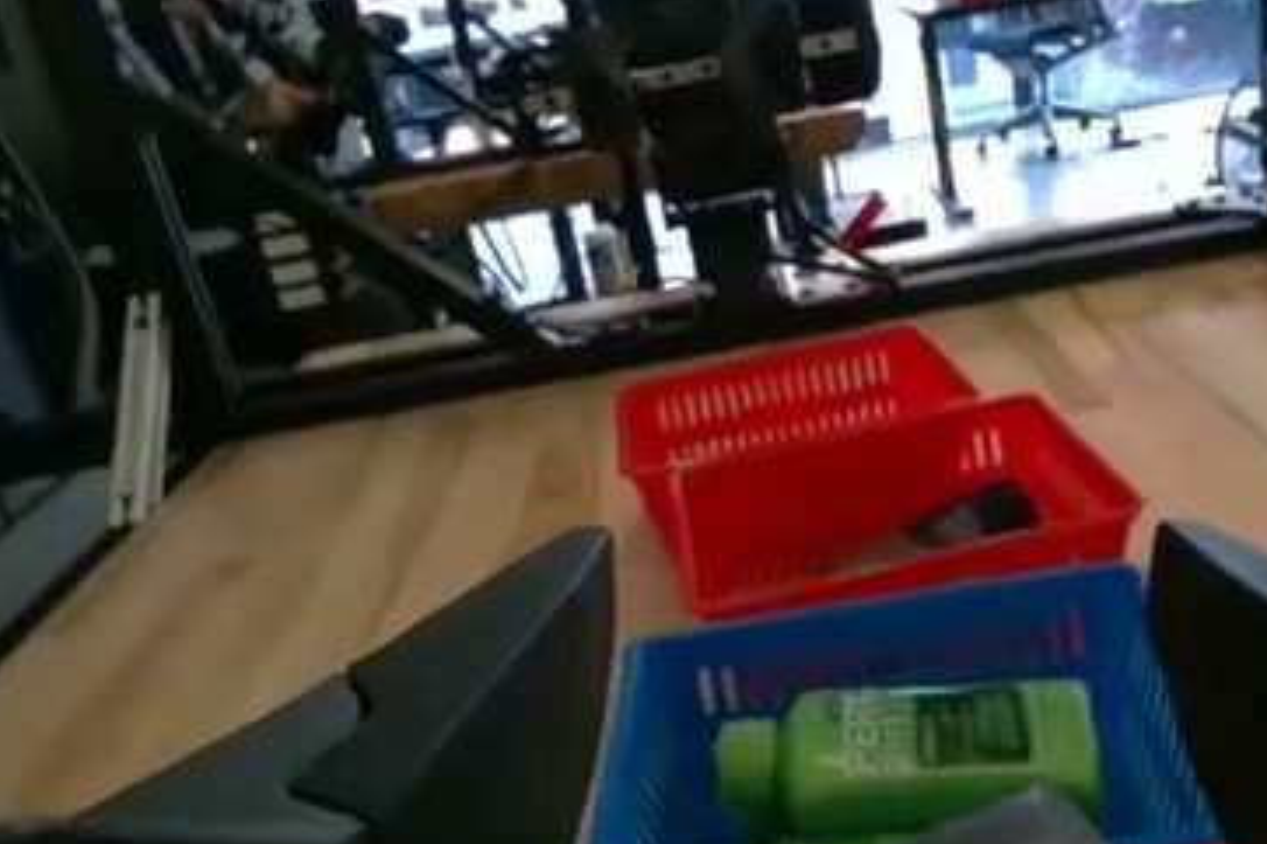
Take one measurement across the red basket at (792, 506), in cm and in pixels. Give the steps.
Real size ≈ 16.8 cm
Opposite edges: (681, 536), (1110, 471)
Apparent size = √((1110 - 681)² + (536 - 471)²) = 434 px
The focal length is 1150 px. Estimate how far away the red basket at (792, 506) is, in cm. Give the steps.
Depth = focal length × real size / apparent size = 1150 × 16.8 / 434 = 44.5 cm
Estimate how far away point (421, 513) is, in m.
0.598
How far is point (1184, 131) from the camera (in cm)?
374.8
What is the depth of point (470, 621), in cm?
8.3
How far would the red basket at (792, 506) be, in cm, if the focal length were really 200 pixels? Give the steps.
Depth = focal length × real size / apparent size = 200 × 16.8 / 434 = 7.7 cm
